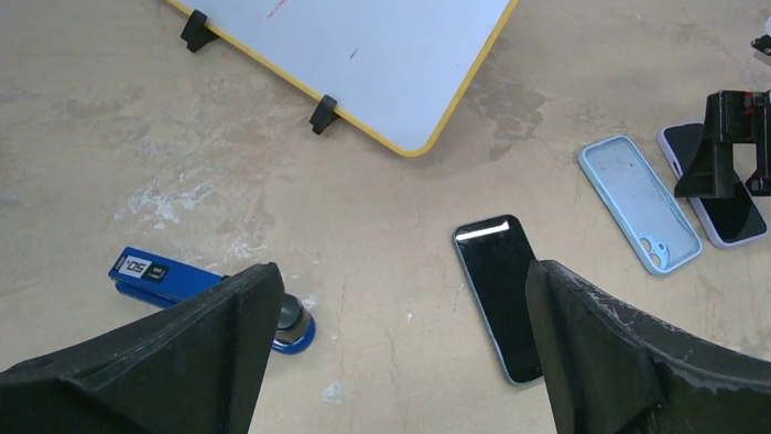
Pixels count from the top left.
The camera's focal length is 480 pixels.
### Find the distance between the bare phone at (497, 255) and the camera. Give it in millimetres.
approx. 435 mm

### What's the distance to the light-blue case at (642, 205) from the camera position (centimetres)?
approx. 50.2 cm

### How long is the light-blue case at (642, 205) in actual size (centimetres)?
approx. 15.5 cm

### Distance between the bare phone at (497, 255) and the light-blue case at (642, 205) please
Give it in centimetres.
approx. 18.3 cm

